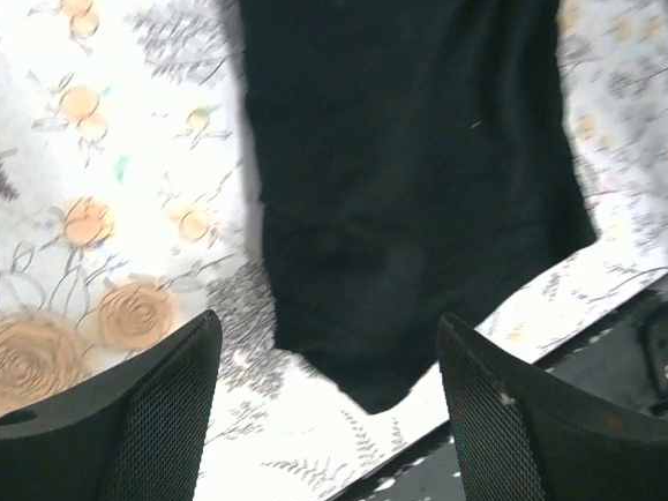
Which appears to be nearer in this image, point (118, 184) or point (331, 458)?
point (118, 184)

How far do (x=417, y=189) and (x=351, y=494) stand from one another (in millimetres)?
150

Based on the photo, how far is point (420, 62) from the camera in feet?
0.781

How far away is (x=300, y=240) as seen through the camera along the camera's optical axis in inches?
8.55

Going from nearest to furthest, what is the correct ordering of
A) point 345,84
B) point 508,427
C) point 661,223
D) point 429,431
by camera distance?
point 508,427
point 345,84
point 429,431
point 661,223

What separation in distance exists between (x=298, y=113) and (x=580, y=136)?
0.178m

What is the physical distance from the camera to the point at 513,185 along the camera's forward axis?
26.6 centimetres

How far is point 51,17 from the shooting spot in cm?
18.1

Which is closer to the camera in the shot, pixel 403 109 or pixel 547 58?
pixel 403 109

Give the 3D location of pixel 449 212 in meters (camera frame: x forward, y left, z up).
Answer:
(0.249, -0.058, 0.019)

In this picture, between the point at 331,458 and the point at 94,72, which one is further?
the point at 331,458

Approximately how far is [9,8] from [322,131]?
0.122 metres

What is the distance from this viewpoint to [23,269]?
0.178 meters

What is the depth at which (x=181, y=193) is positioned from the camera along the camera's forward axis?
20.0 cm

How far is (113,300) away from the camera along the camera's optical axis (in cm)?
19.0

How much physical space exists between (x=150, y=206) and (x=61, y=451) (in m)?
0.144

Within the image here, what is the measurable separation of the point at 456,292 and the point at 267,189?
112 millimetres

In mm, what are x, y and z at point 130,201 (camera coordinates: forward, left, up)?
(193, 78, 19)

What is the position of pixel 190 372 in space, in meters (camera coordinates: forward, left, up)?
(0.118, 0.034, -0.029)

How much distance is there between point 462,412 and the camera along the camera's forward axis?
0.397ft

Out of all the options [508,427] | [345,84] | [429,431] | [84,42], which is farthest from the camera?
[429,431]

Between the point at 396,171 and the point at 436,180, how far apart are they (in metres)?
0.024

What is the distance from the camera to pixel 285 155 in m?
0.214
